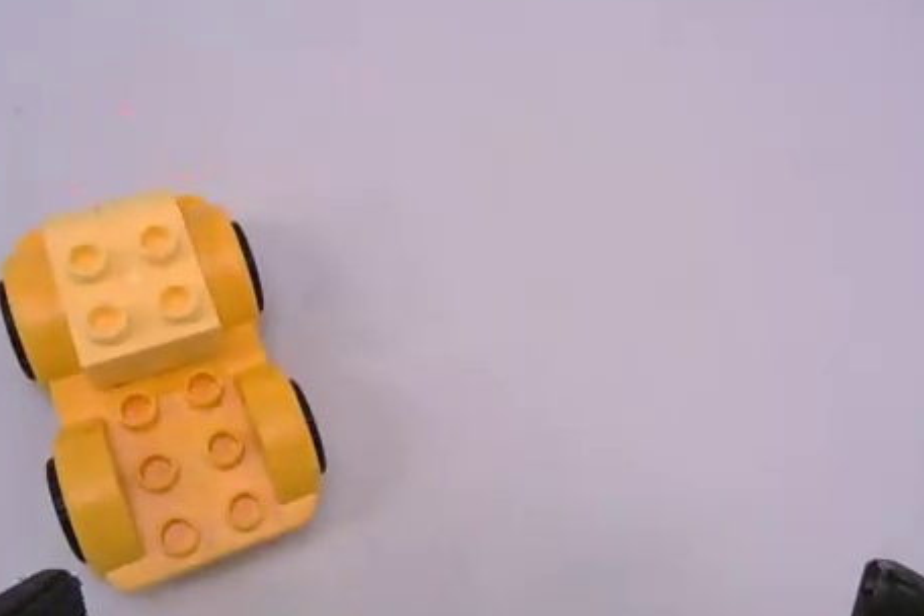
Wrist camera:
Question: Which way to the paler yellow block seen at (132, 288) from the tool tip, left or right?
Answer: left

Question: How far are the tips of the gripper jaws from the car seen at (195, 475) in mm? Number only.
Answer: 114

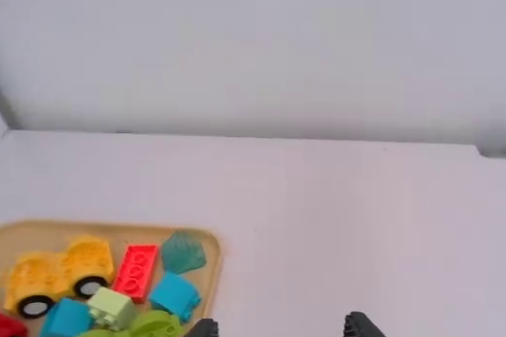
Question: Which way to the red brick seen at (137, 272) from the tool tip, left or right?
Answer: left

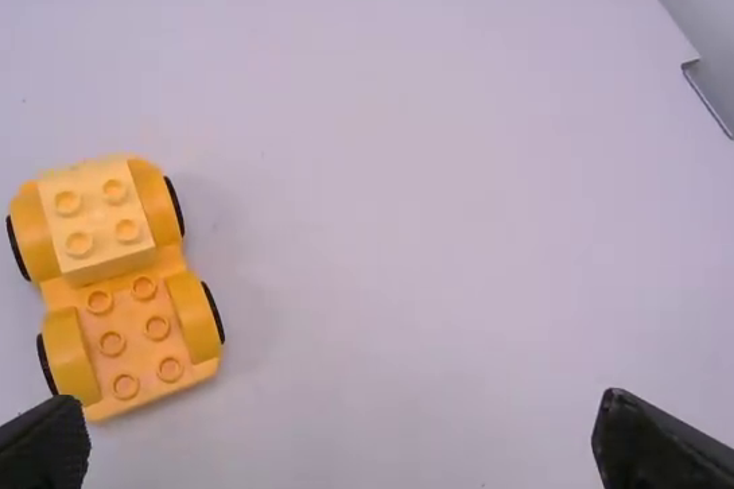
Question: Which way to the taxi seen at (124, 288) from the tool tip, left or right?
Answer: left

